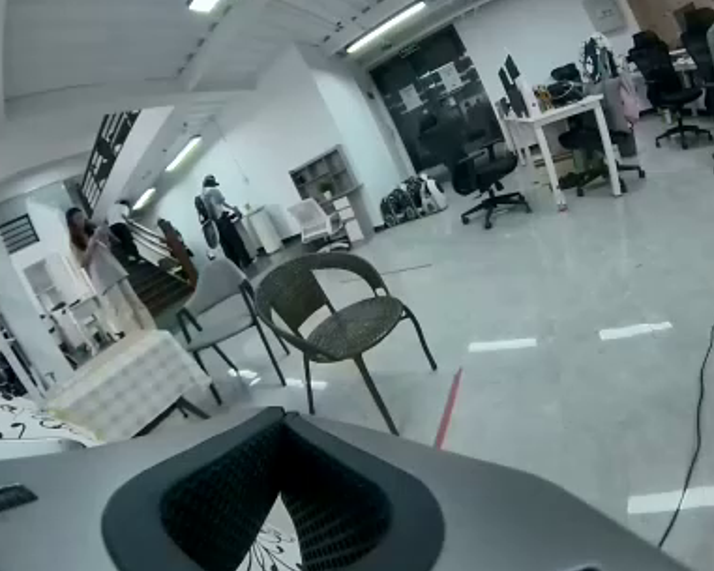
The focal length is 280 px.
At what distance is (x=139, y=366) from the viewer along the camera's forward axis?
2.876 ft

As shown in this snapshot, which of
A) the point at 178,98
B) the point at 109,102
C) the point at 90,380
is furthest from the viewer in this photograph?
the point at 178,98

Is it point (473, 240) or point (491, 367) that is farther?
point (473, 240)

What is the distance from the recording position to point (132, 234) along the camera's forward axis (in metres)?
4.288

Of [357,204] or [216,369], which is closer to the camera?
[216,369]

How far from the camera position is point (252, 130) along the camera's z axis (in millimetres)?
3681

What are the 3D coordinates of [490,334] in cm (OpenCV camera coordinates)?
(61.8, 22.6, 130.6)

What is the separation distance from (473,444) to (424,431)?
0.176 metres

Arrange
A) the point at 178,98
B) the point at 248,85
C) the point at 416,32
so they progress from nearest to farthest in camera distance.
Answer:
the point at 178,98, the point at 248,85, the point at 416,32

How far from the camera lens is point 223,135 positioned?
3900mm

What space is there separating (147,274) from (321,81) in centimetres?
417.8

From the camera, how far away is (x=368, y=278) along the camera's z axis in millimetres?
1229

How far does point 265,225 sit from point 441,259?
294.5 cm

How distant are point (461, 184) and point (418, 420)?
217.1 centimetres

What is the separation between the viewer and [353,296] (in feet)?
7.443

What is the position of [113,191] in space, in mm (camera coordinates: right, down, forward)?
(-4534, -1768, 3889)

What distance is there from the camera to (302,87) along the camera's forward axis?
3135 millimetres

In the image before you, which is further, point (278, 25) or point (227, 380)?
point (278, 25)

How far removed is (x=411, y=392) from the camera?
1175 millimetres

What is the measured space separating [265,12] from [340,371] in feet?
11.135

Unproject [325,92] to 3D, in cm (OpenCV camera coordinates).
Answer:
(-31.1, -249.9, 319.6)

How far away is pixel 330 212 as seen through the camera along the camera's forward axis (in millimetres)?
3528

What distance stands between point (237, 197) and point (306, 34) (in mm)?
2773
